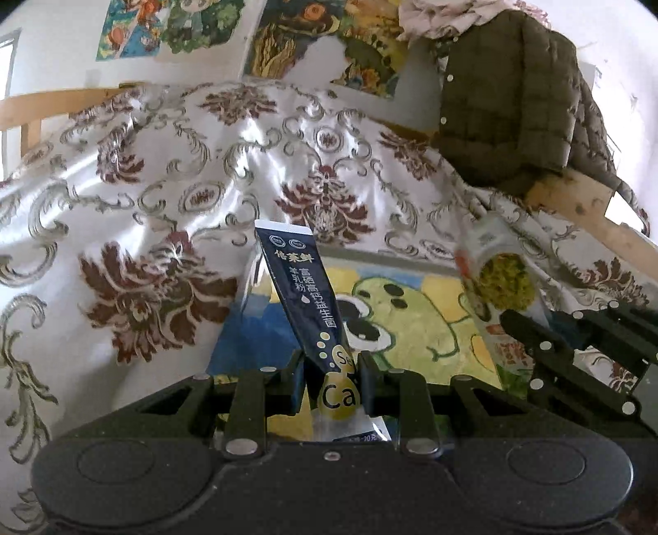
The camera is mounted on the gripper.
How much larger is the depth of the point at (446, 222) than that of the navy sachet at pixel (306, 296)?
(1) 419mm
(2) 271mm
(3) 176mm
(1) 419mm
closest to cam between the point at (273, 124) and the point at (83, 336)?
(1) the point at (273, 124)
(2) the point at (83, 336)
(2) the point at (83, 336)
Which one is less deep in the scene, the point at (144, 287) or the point at (361, 202)?
(1) the point at (361, 202)
(2) the point at (144, 287)
(2) the point at (144, 287)
